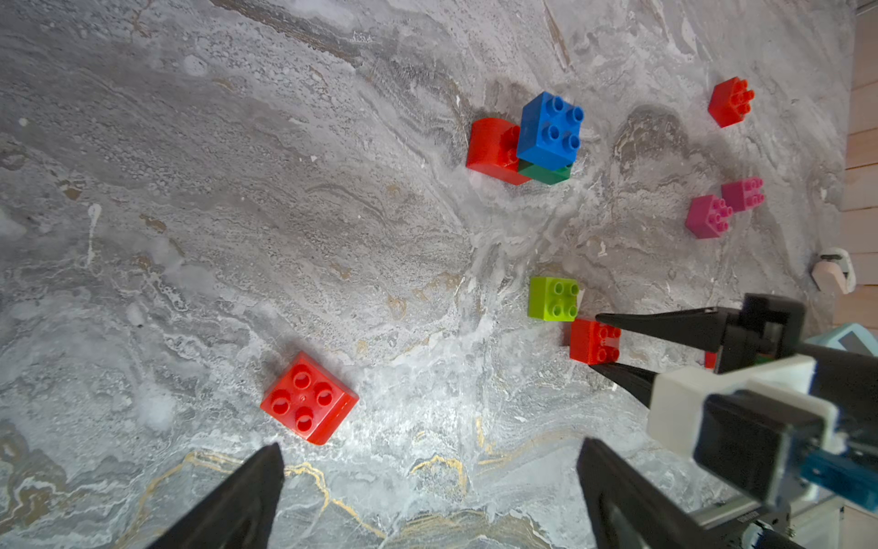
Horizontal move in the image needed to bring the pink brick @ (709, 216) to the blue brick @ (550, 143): left.
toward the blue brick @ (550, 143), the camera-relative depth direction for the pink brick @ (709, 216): closer
